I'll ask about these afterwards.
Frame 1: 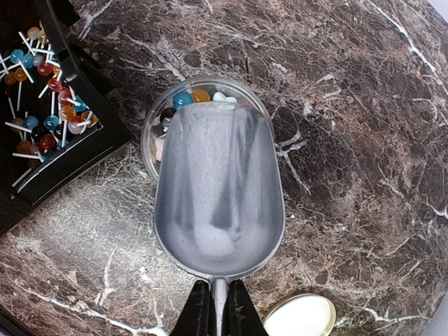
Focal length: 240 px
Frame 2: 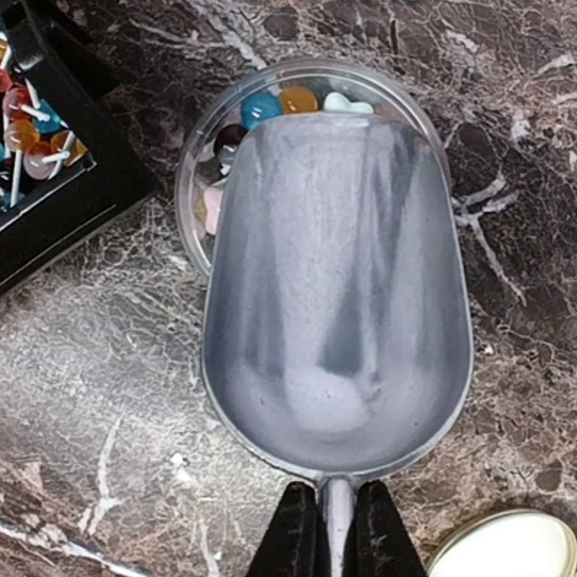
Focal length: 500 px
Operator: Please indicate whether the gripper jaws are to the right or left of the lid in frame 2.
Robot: Left.
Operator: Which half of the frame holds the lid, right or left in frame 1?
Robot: Right.
